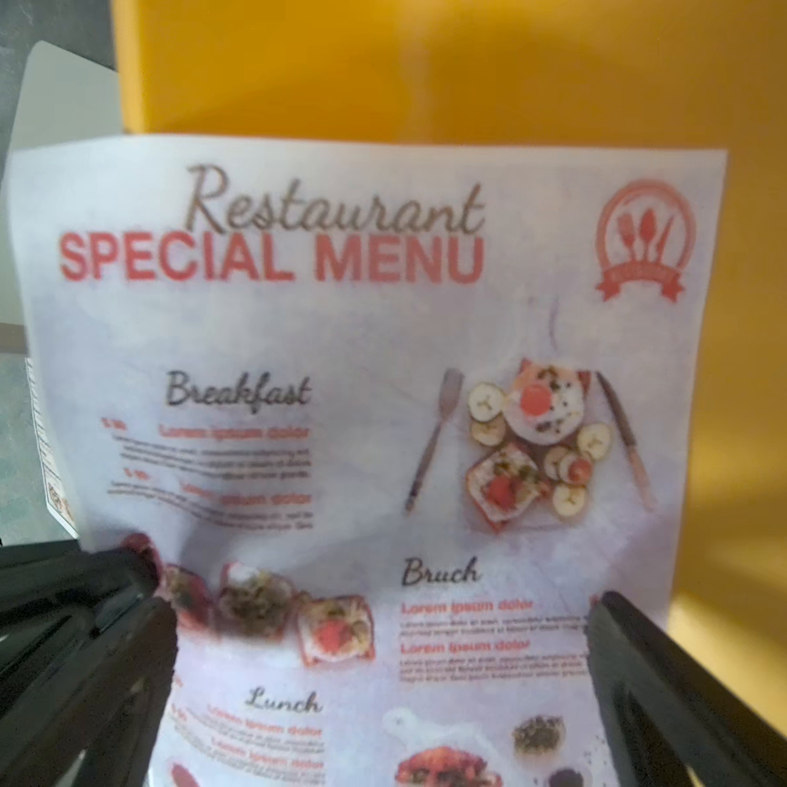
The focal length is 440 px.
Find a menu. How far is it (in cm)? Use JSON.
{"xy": [366, 351], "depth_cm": 8.8}
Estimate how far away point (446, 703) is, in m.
0.106
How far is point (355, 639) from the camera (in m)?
0.102
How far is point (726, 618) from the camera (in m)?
0.100
